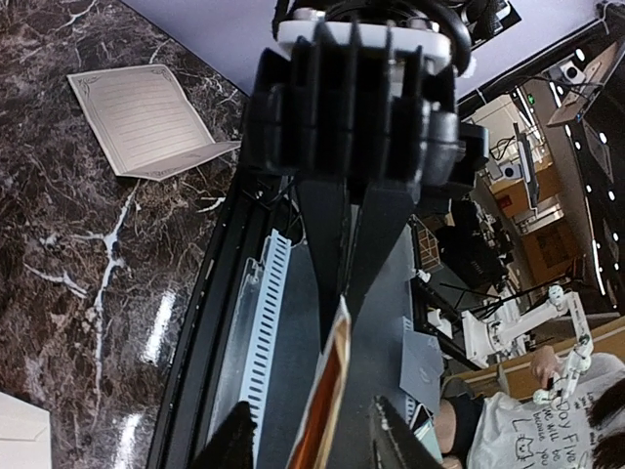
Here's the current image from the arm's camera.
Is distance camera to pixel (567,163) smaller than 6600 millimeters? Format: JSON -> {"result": true}
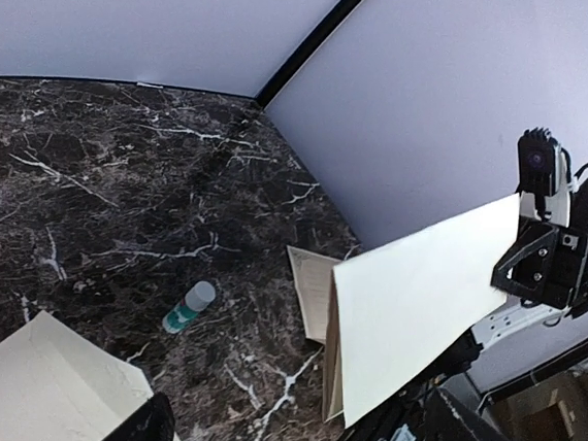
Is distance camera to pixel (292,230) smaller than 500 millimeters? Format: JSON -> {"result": false}
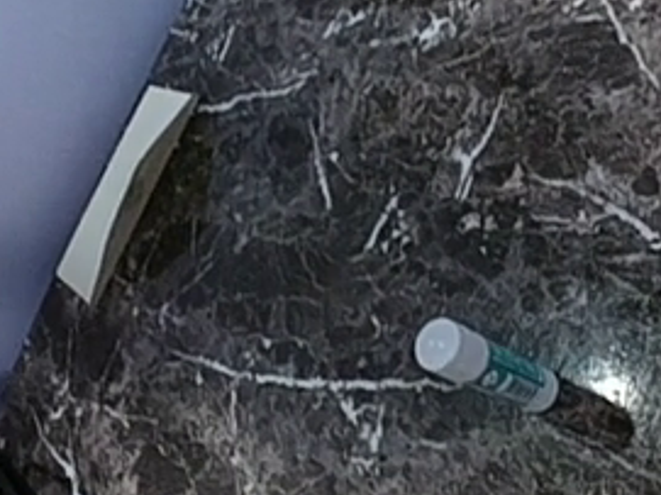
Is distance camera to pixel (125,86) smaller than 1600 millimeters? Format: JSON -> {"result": true}
